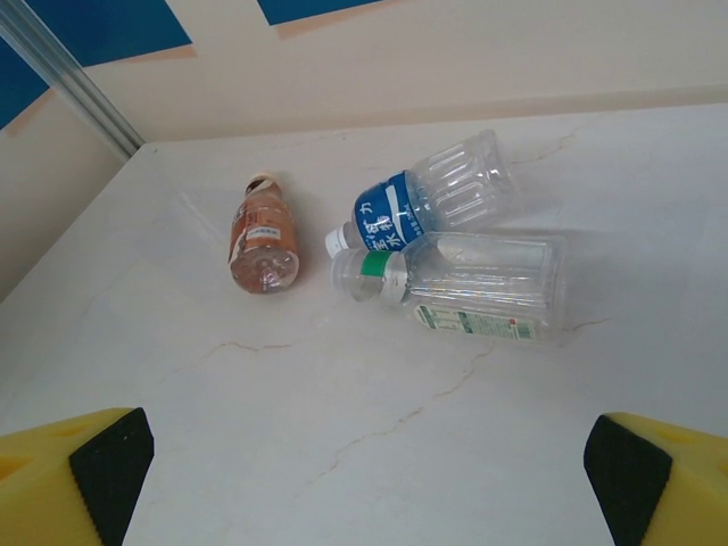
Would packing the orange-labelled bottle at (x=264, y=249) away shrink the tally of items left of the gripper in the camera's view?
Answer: yes
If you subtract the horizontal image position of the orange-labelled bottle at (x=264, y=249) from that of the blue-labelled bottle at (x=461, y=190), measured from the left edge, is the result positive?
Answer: yes
